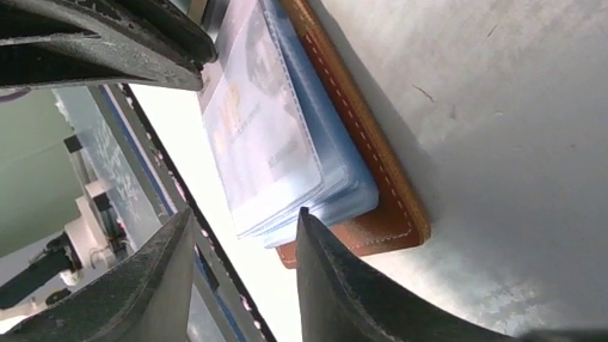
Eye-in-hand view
<question>Gripper needs to go left or right to reach the brown card holder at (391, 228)?</question>
<answer>Right</answer>
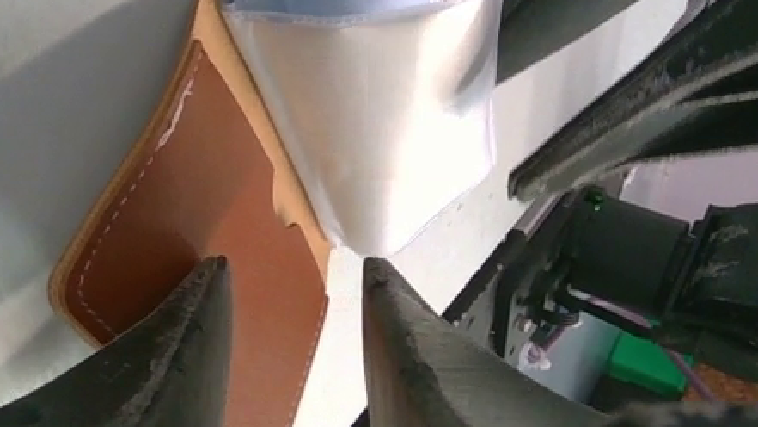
<question>Gripper needs to go left or right to reach the card holder at (205, 197)?</question>
<answer>Left</answer>
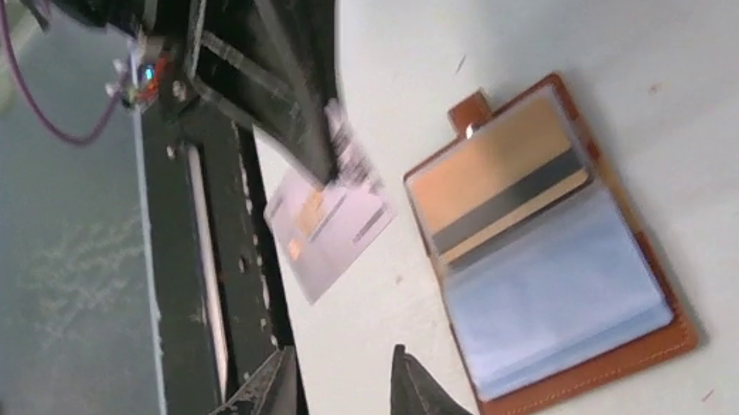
<question>Gripper needs to go left or right to reach the card holder at (649, 332)?</question>
<answer>Right</answer>
